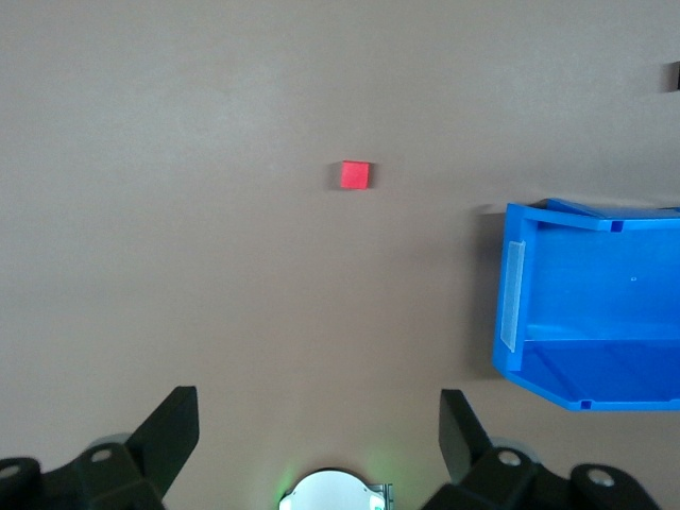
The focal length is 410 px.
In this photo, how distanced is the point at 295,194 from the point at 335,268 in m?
0.125

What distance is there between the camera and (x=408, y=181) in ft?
1.954

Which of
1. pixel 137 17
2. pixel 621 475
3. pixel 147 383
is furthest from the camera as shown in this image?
pixel 147 383

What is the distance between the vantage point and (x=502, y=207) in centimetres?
59.9

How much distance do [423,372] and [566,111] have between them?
44.1cm

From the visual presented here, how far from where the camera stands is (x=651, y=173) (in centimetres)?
57.8

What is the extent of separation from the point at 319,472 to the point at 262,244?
0.415 m

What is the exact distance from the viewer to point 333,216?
611mm

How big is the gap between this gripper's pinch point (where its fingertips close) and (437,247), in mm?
483

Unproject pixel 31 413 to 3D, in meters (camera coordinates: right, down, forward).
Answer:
(-0.537, 0.266, 0.703)

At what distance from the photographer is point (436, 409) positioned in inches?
27.12

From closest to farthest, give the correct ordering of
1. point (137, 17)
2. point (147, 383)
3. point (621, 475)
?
point (621, 475), point (137, 17), point (147, 383)

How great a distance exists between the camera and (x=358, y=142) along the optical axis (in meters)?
0.585

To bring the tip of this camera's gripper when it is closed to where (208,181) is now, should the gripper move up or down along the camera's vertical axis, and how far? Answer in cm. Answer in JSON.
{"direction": "up", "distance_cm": 17.7}

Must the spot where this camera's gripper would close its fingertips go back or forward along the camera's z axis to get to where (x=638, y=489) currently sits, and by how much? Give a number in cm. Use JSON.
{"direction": "back", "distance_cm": 7.0}

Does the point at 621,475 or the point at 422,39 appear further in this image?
the point at 422,39

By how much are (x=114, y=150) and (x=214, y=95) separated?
0.548ft

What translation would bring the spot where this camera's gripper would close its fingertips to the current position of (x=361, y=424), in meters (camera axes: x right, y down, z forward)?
(0.042, 0.217, 0.531)

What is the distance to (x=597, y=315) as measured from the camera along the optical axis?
2.098 feet

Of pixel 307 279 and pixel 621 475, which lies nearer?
pixel 621 475

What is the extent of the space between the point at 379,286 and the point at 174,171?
347 millimetres

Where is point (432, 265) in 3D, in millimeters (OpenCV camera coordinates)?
(135, 8, 622)

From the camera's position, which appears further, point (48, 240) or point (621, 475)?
point (48, 240)

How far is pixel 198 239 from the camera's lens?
0.620m

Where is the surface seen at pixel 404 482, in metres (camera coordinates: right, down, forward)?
(0.109, 0.399, 0.731)

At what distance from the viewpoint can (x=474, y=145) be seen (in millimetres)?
583

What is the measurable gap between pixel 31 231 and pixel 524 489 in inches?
29.10
